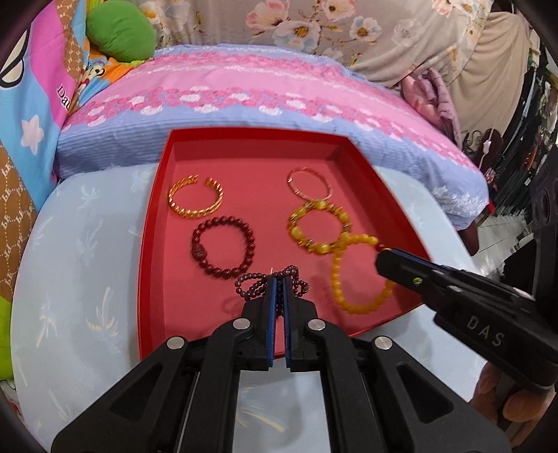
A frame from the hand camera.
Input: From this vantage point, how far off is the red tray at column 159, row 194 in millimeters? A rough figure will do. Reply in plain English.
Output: It's 170 mm away.
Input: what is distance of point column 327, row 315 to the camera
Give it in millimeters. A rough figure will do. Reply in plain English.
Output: 169 mm from the camera.
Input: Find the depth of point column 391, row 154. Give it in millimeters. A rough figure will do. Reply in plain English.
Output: 368 mm from the camera.
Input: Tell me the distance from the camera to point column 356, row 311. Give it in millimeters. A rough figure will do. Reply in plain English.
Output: Approximately 160 mm.
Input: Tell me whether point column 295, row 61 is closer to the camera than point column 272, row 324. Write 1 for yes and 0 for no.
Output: 0
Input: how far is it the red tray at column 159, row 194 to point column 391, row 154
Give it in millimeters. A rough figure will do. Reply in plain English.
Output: 402 mm
